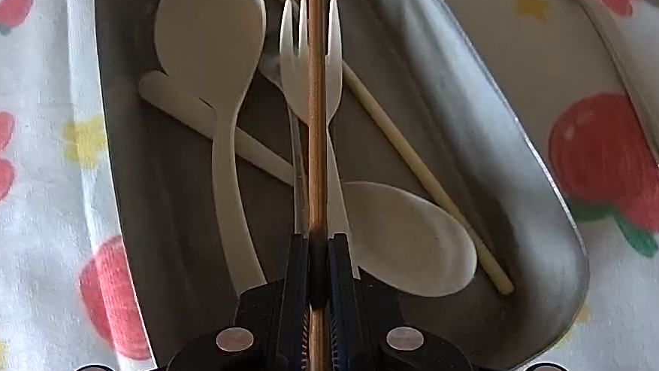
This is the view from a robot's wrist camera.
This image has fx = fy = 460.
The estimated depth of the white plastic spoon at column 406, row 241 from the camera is 15.0 centimeters.
